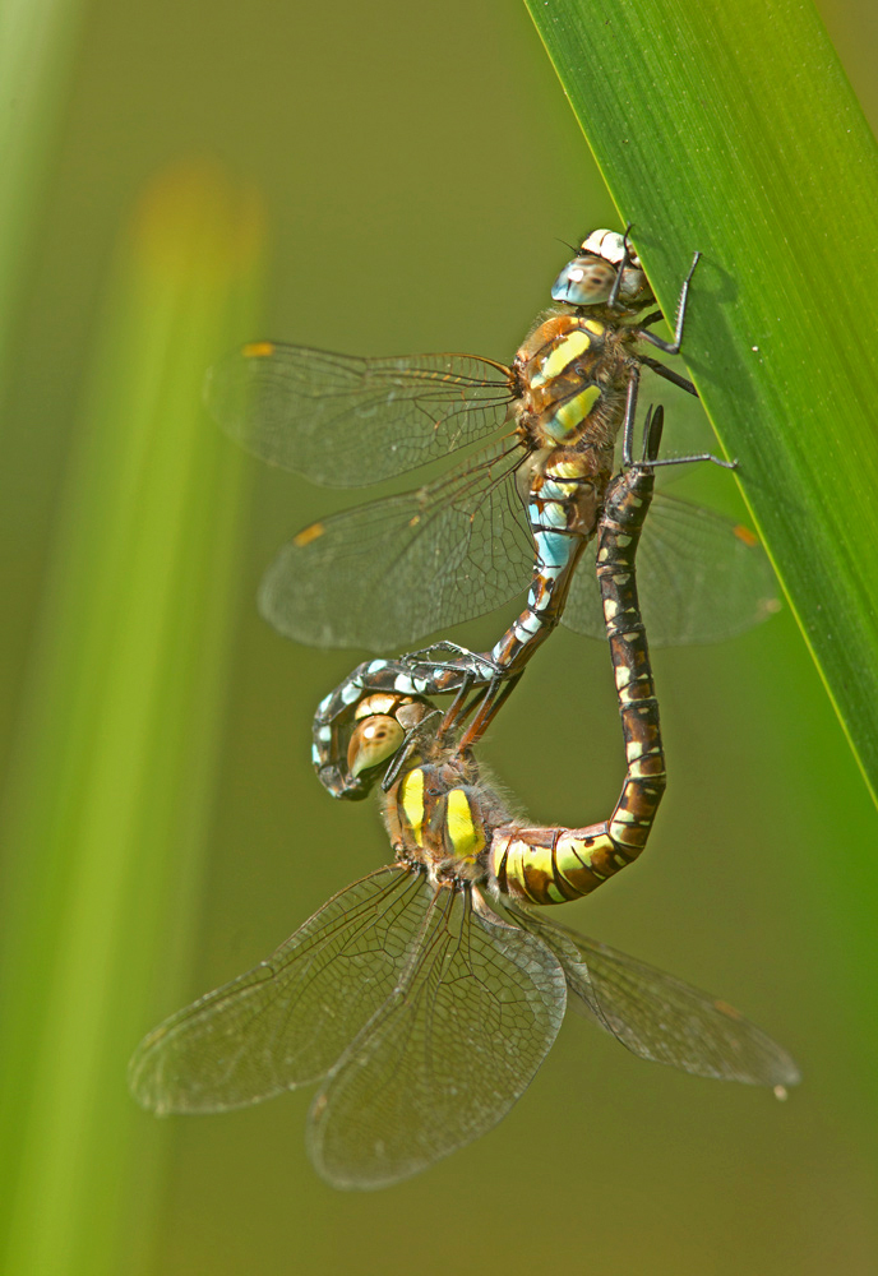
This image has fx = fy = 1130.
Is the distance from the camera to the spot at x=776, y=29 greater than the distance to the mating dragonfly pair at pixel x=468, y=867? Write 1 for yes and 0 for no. 0
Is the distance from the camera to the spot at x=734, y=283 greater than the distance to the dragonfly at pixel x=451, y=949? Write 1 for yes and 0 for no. 0
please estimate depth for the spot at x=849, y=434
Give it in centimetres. Looks like 6.1 centimetres.
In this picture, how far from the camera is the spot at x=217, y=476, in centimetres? Close to 9.6 centimetres.
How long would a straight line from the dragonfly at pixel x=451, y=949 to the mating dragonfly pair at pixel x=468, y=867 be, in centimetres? Estimated: 0.7 centimetres.
